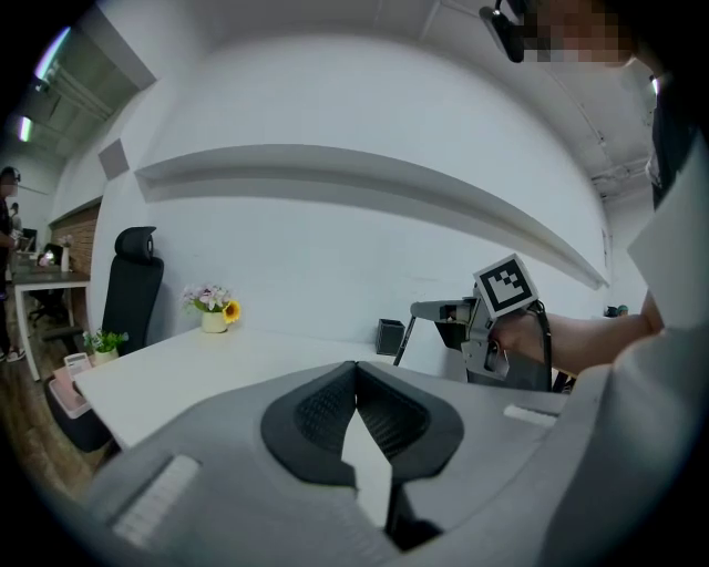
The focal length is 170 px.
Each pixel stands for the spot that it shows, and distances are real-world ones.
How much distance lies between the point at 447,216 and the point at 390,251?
35.0 centimetres

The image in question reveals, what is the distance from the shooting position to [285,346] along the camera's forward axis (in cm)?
54.3

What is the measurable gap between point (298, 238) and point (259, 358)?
0.463 meters

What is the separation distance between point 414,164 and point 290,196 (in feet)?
1.691

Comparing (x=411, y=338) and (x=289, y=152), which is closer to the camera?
(x=289, y=152)

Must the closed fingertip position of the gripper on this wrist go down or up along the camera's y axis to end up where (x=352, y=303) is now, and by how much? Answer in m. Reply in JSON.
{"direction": "down", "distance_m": 0.040}

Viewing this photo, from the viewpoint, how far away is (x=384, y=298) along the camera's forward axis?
697 mm

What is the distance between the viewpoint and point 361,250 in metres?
0.681

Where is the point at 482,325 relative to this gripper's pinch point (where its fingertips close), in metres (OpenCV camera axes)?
(0.154, 0.002, 0.069)

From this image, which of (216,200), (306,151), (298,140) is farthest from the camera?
(216,200)

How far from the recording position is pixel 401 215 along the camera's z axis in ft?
2.278

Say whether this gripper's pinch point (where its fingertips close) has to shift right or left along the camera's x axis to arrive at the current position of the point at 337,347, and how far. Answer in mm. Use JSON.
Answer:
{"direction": "left", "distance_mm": 73}

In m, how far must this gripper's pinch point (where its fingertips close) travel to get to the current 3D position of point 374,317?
0.598

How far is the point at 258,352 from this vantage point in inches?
18.02

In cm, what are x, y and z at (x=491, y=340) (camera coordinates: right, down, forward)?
(18.8, 8.2, 18.6)

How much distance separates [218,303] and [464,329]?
0.714 m

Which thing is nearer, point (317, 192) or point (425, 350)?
point (317, 192)

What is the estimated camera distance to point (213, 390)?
0.250m

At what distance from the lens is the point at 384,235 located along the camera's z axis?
689 millimetres

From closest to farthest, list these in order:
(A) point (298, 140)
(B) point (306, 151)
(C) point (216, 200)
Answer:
(A) point (298, 140) < (B) point (306, 151) < (C) point (216, 200)

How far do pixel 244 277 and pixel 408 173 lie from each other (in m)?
0.808

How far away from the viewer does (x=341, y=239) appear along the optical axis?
67.1 centimetres

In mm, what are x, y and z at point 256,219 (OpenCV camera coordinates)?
(-419, -264, 631)

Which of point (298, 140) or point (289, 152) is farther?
point (289, 152)

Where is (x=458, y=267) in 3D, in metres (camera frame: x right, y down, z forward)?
(0.500, -0.068, 0.732)

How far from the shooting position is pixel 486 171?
56.5cm

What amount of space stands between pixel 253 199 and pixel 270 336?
586mm
